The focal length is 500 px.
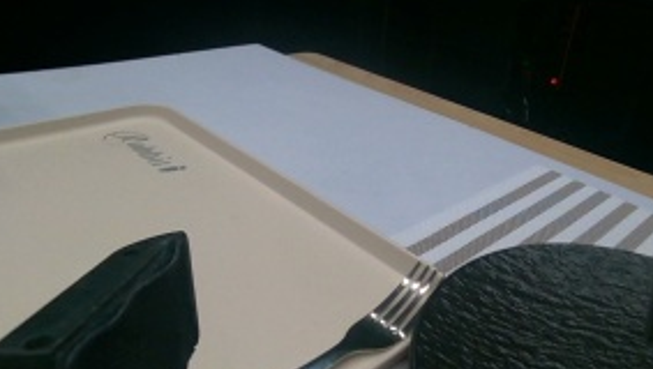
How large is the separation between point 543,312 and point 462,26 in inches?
63.21

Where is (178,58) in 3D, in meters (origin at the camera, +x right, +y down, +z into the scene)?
(-0.190, -0.163, 0.689)

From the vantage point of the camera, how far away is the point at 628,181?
43.3cm

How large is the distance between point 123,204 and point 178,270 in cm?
29.8

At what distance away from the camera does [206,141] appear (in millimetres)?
442

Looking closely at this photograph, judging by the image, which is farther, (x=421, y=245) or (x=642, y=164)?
(x=642, y=164)

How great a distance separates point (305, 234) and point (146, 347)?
10.09 inches

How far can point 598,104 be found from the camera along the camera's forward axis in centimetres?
159.3

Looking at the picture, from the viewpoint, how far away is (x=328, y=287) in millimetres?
282

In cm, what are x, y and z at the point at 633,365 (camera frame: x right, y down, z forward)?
(14.6, 8.6, 21.9)

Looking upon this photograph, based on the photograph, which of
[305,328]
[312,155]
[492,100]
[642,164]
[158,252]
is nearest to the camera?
[158,252]

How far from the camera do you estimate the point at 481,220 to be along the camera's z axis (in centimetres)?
35.4

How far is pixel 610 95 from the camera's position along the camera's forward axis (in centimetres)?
155.7

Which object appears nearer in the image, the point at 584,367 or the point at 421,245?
the point at 584,367

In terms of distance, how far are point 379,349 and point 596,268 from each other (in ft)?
0.455

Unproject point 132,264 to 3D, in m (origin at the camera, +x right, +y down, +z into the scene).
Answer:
(-0.029, 0.012, 0.078)

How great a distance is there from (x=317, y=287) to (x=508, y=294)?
0.345ft

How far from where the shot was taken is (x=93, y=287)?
72 millimetres

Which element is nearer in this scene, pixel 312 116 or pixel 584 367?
pixel 584 367

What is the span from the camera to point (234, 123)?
0.501 m

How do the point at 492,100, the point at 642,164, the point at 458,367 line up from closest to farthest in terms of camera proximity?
the point at 458,367 < the point at 642,164 < the point at 492,100

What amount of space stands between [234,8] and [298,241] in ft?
2.465

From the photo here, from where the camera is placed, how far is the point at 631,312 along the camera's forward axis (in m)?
0.248
